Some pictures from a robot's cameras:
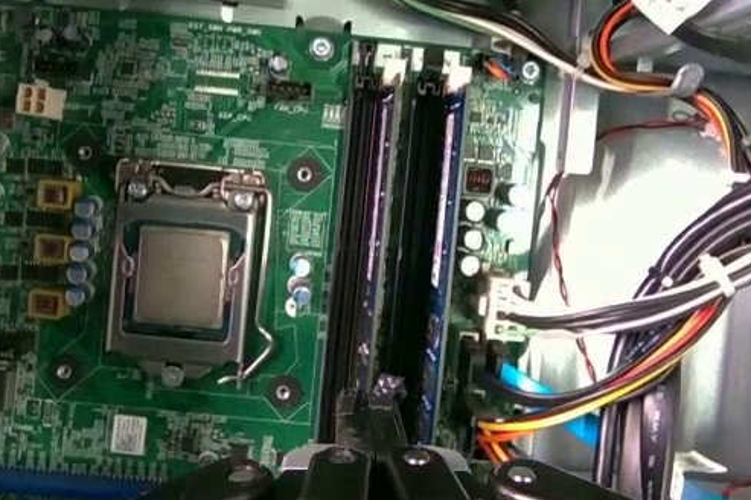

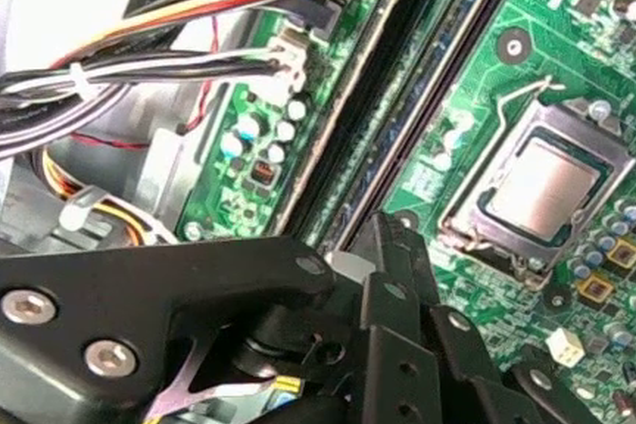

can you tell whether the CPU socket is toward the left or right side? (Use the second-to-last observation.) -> left
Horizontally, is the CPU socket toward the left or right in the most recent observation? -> right
